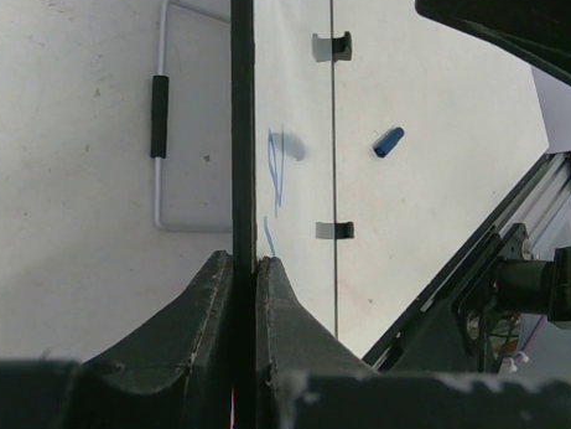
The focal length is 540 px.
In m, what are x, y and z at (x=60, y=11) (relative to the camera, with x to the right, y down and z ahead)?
(-0.129, -0.116, 0.299)

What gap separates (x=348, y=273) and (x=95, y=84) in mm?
261

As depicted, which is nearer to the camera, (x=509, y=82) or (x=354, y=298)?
(x=354, y=298)

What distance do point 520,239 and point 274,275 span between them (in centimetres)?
65.1

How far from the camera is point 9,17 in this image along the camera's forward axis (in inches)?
11.03

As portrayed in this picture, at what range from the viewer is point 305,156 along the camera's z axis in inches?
17.03

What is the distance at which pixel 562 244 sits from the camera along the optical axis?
80.5 centimetres

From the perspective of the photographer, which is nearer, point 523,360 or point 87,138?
point 87,138

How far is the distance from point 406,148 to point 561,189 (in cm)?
40.4

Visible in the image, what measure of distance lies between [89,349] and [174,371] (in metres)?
0.258

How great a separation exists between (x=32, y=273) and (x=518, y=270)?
0.526m

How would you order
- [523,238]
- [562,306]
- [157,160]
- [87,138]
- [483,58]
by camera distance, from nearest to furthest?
1. [87,138]
2. [157,160]
3. [562,306]
4. [483,58]
5. [523,238]

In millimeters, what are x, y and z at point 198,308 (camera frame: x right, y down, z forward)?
(-17, 18, 102)

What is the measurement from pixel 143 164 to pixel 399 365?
1.046 ft

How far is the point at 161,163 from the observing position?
1.120 ft

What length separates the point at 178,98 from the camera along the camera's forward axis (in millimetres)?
353

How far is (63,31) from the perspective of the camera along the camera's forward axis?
0.986 feet

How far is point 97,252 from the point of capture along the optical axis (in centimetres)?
31.0

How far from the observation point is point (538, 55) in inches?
6.59

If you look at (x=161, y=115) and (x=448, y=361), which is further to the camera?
(x=448, y=361)

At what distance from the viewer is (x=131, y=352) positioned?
0.081m

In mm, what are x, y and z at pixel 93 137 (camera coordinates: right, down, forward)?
(-113, -46, 311)

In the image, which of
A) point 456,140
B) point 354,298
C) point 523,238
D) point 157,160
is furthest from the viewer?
point 523,238
